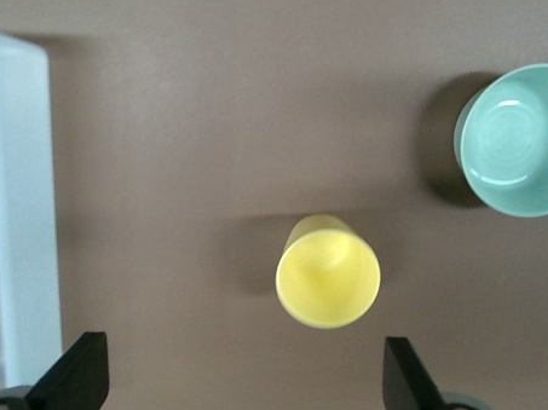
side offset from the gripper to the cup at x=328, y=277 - right by 5.7 centimetres
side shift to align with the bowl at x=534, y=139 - right by 23.5 centimetres
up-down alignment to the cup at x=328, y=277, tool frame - down by 4.3 centimetres
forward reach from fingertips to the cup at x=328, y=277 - 25.6 centimetres
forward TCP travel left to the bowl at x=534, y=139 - 25.1 centimetres
